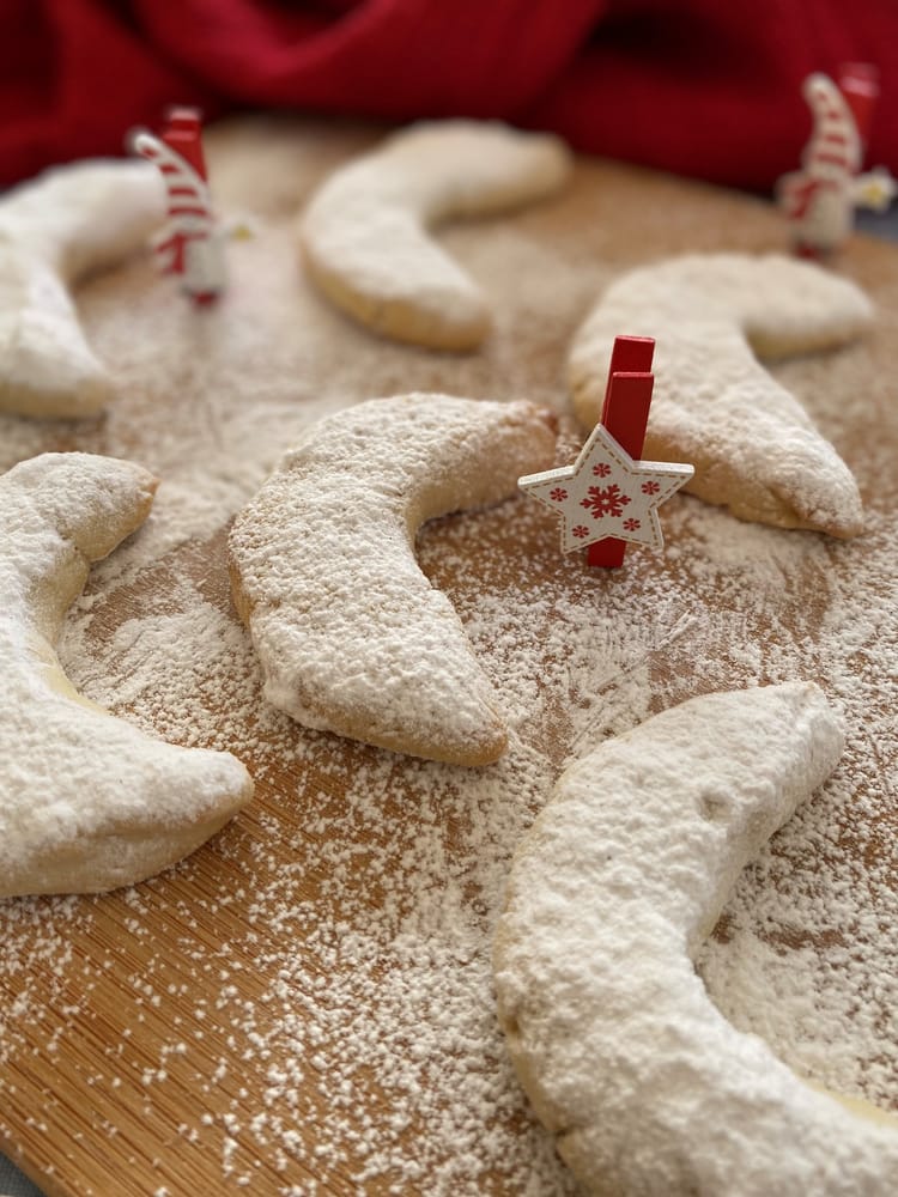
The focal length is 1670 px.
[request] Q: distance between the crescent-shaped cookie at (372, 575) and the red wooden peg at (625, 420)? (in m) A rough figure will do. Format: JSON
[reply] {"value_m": 0.04}
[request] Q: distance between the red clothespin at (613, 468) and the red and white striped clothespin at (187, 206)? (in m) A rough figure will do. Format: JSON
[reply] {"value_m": 0.11}
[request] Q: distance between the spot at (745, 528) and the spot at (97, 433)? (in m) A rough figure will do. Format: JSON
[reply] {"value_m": 0.11}
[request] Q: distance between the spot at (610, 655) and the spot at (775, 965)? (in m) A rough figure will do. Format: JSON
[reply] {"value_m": 0.05}
